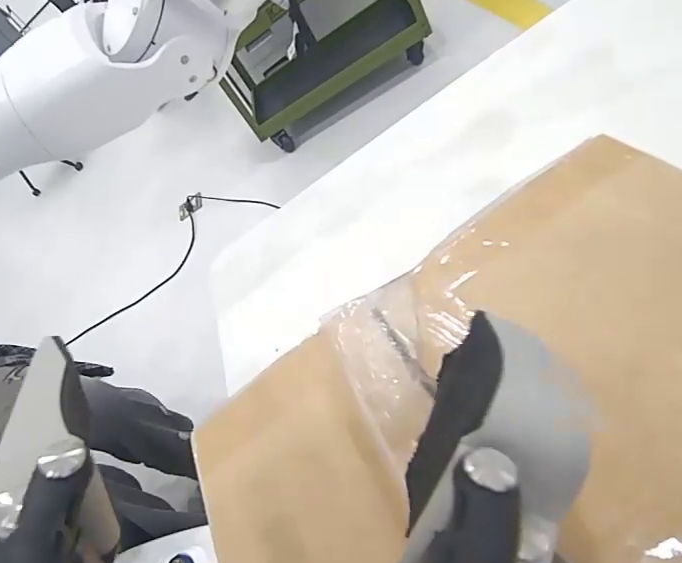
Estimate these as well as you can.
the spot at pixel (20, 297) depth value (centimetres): 236.5
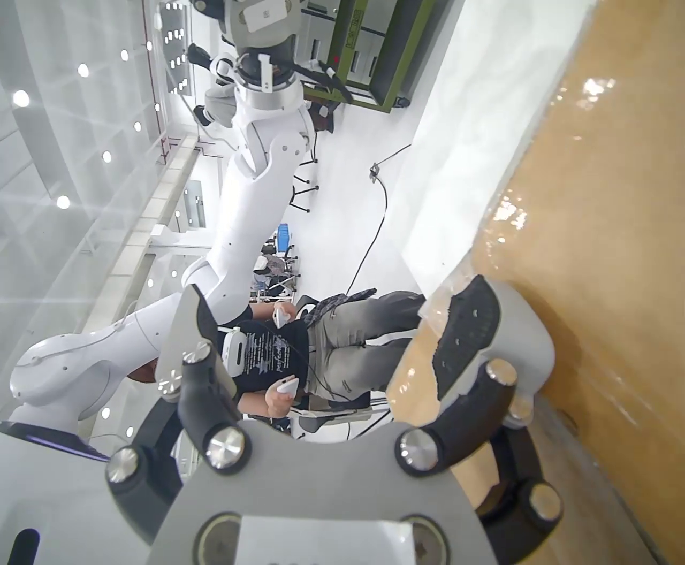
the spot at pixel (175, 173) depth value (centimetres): 561.9
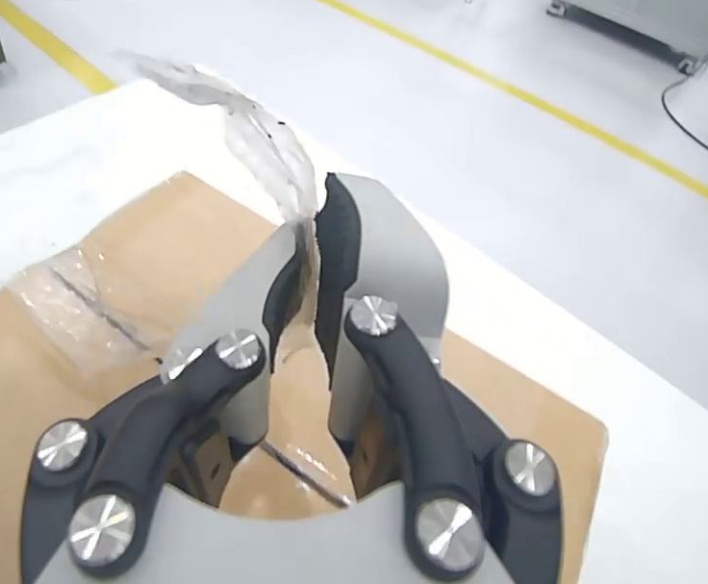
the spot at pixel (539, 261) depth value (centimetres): 153.9
